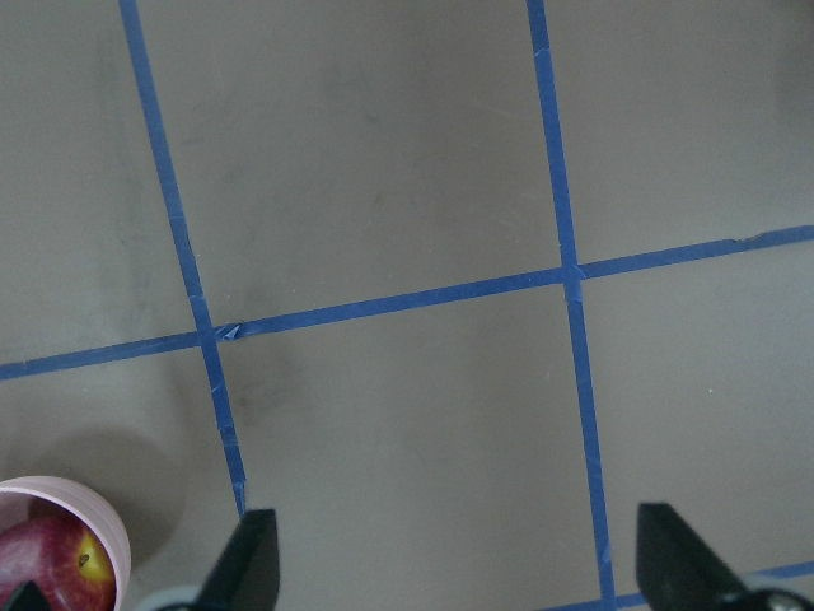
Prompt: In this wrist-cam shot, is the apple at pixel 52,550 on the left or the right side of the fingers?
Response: left

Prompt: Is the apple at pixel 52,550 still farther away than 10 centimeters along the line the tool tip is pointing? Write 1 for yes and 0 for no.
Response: 1

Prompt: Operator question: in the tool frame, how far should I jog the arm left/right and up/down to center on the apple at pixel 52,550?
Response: 21.9 centimeters left; 10.1 centimeters down

